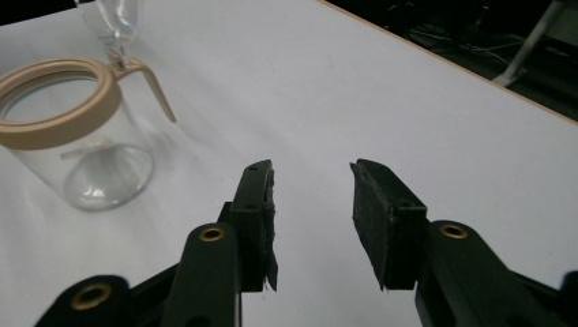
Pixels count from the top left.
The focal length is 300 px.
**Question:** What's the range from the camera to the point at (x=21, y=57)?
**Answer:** 37.2 centimetres

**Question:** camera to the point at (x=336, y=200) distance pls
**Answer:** 24.8 centimetres

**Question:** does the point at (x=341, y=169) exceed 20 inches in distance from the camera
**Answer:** no

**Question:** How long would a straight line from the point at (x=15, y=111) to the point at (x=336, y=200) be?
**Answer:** 23.3 centimetres

